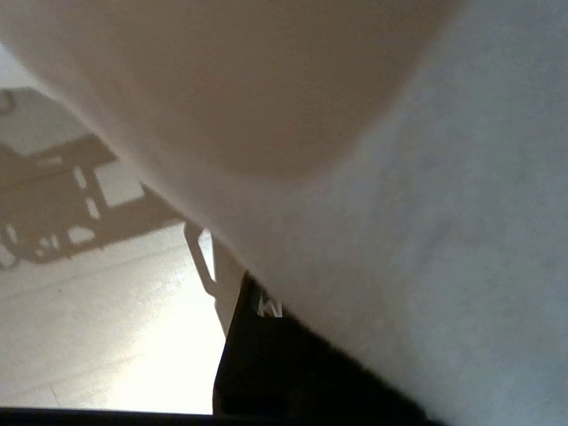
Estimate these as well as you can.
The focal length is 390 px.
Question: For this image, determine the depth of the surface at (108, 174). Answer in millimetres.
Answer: roughly 686 mm

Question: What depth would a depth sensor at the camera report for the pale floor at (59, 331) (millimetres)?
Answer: roughly 723 mm

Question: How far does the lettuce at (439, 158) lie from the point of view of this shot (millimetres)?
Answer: lettuce not found

